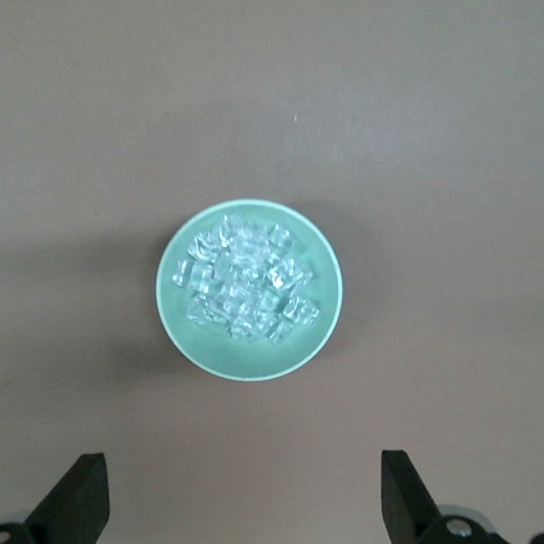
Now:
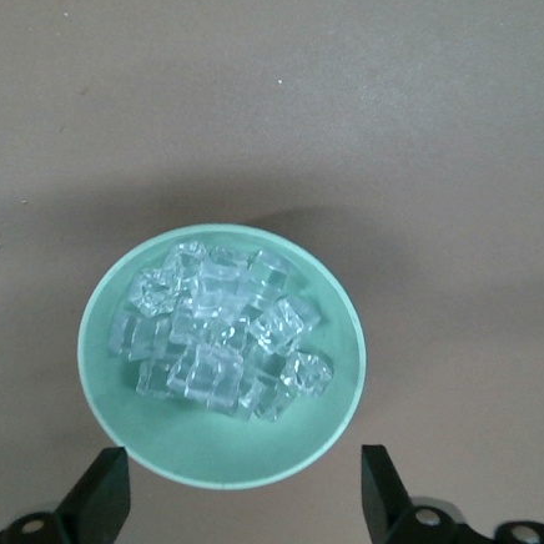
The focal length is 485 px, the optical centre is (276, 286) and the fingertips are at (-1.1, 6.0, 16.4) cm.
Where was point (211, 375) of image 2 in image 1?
[238, 307]
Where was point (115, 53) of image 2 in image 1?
[190, 91]
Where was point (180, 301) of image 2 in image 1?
[222, 254]
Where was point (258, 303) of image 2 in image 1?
[273, 260]
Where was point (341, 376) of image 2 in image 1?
[324, 313]
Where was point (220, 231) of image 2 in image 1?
[255, 206]
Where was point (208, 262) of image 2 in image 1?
[243, 228]
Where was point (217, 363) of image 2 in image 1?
[243, 298]
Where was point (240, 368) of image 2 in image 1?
[257, 303]
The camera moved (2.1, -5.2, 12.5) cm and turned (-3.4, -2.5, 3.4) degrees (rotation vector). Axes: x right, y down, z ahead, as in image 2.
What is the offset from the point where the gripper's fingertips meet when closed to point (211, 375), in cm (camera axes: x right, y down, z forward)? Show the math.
Match in image 1: (238, 307)
Lens distortion: small
Corrected for the turn = (238, 307) rotated by (3.4, 2.5, -3.4) degrees = (260, 280)
Parallax in y = 280 − 375 = -95 px
Pixels from centre = 280 − 286 = -6 px
Depth = (focal length × move down − pixels from centre × move ahead) ÷ parallax = (485 × (-5.2) − (-6) × 12.5) ÷ (-95) = (-2522 − (-75)) ÷ (-95) = -2447 ÷ (-95) = 25.8 cm
Right of the camera = (x − centre x) × depth ÷ focal length = (211 − 276) × 25.8 ÷ 485 = -3.5 cm
Down from the camera = (y − centre y) × depth ÷ focal length = (375 − 286) × 25.8 ÷ 485 = 4.7 cm
Offset = (right, down, depth) − fingertips = (-3.5, 4.7, 25.8) − (-1.1, 6.0, 16.4) = (-2.4, -1.3, 9.4) cm
Is that point where the fingertips would close? no
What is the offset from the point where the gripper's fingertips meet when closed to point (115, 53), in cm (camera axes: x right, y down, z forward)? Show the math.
Match in image 1: (190, 91)
Lens distortion: small
Corrected for the turn = (190, 91) rotated by (3.4, 2.5, -3.4) degrees = (197, 63)
Parallax in x = 197 − 115 = 82 px
Pixels from centre = 197 − 276 = -79 px
Depth = (focal length × move right − pixels from centre × move ahead) ÷ parallax = (485 × 2.1 − (-79) × 12.5) ÷ 82 = (1018.5 − (-987.5)) ÷ 82 = 2006 ÷ 82 = 24.5 cm
Right of the camera = (x − centre x) × depth ÷ focal length = (115 − 276) × 24.5 ÷ 485 = -8.1 cm
Down from the camera = (y − centre y) × depth ÷ focal length = (53 − 286) × 24.5 ÷ 485 = -11.8 cm
Offset = (right, down, depth) − fingertips = (-8.1, -11.8, 24.5) − (-1.1, 6.0, 16.4) = (-7.0, -17.8, 8.1) cm
Is that point where the fingertips would close? no
